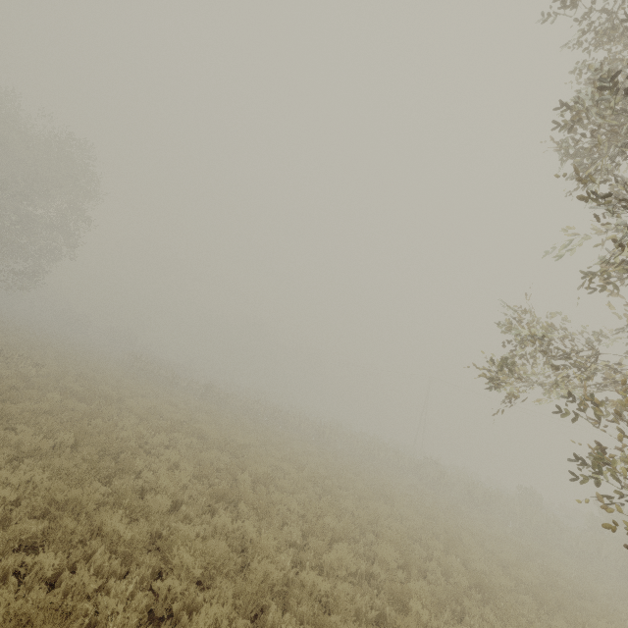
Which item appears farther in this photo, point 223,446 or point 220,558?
point 223,446

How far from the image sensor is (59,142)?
24.8 meters

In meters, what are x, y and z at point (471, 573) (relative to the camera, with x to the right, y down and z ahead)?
(4.38, 7.21, 8.73)

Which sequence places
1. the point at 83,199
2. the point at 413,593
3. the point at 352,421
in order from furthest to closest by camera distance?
the point at 352,421
the point at 83,199
the point at 413,593

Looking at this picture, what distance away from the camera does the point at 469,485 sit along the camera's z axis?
21297 mm

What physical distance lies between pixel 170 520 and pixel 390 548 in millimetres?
5823

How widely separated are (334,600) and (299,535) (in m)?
1.94

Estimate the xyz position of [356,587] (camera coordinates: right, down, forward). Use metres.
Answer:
(0.86, 5.52, 6.34)

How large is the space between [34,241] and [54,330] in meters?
16.8

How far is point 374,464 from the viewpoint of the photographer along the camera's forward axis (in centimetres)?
2398

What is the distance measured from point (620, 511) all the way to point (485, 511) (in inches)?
863

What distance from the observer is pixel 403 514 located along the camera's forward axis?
13594 millimetres

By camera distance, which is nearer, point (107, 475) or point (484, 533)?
point (107, 475)

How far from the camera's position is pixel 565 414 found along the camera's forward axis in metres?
4.31

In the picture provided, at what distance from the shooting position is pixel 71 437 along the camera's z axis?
8.18 m

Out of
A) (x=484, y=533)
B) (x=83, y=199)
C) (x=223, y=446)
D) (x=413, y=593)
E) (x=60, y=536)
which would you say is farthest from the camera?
(x=83, y=199)

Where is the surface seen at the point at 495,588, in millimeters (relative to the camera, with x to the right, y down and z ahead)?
(5004, 7581, 8680)

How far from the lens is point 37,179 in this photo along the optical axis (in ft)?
82.8

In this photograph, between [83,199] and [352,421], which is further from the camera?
[352,421]

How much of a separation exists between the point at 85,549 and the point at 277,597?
131 inches

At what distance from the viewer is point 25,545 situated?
191 inches
